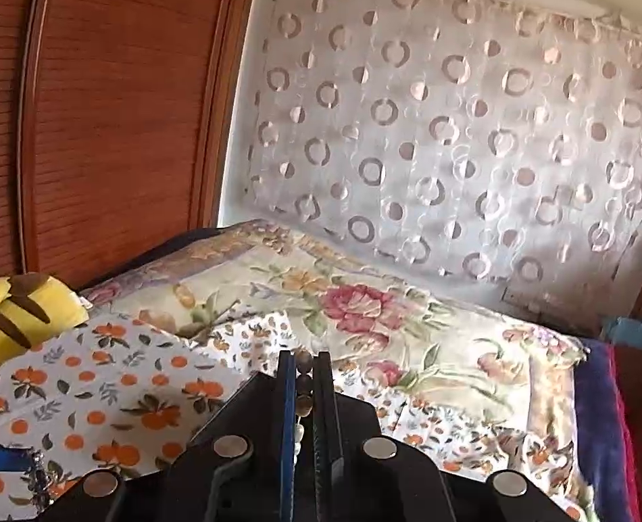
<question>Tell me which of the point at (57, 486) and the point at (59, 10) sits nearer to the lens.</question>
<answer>The point at (57, 486)</answer>
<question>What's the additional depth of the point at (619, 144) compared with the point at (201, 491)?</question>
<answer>153.1 centimeters</answer>
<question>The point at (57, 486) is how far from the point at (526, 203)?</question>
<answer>211.5 centimeters</answer>
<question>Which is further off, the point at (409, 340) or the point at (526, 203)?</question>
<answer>The point at (526, 203)</answer>
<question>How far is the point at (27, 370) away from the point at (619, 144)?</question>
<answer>228.6 centimeters</answer>
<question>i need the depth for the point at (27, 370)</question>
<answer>39.5 centimeters</answer>
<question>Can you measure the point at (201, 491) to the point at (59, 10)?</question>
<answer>104.2 centimeters</answer>
